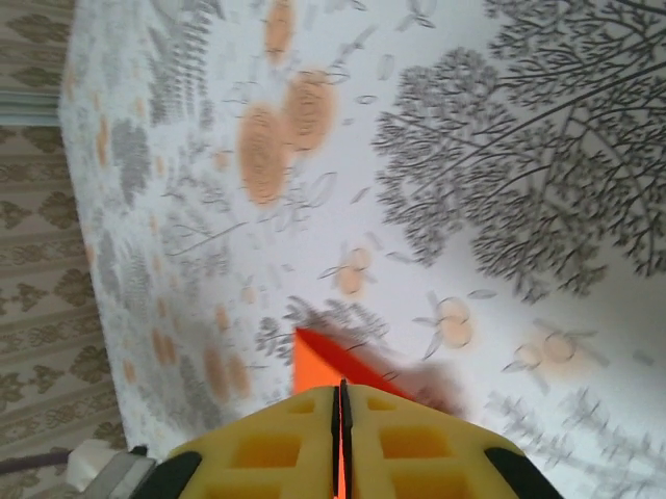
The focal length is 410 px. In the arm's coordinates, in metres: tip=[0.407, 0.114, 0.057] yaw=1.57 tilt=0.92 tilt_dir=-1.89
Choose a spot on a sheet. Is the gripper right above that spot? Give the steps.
Sheet: at (429, 176)
Spot straight below the gripper: (460, 347)
Offset right in the picture ~ -0.012 m
Offset up in the picture ~ 0.051 m
Picture right, in the arm's axes = (cos(yaw), sin(yaw)) = (cos(1.57), sin(1.57)) = (0.001, 1.000)
Picture up, in the arm's axes = (-sin(yaw), cos(yaw)) = (-1.000, 0.001)
Move = offset right * picture right + offset up * picture up = -0.012 * (0.001, 1.000) + 0.051 * (-1.000, 0.001) = (-0.051, -0.012) m
Target = tip + move = (0.407, 0.114) + (-0.051, -0.012) = (0.356, 0.102) m
Length of the move = sqrt((-0.051)**2 + (-0.012)**2) = 0.052 m
Lined up (within 0.02 m)? 0.052 >= 0.02, so no
